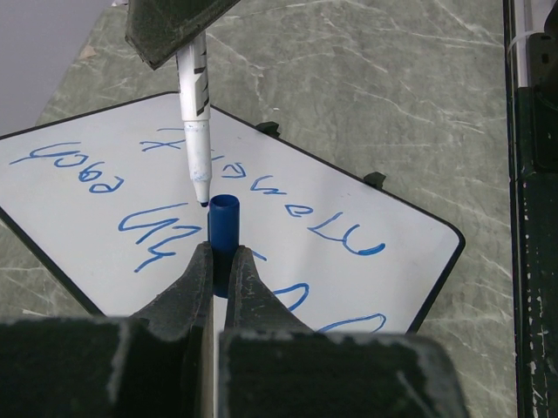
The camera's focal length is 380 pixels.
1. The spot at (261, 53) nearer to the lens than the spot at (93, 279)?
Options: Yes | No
No
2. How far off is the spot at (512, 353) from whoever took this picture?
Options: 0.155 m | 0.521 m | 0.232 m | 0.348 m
0.348 m
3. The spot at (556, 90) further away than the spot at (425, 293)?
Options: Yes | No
Yes
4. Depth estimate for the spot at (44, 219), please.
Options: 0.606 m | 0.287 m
0.287 m
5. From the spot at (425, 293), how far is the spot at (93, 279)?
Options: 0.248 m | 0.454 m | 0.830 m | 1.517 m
0.248 m
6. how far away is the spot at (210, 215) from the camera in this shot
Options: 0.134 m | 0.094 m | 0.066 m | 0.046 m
0.134 m
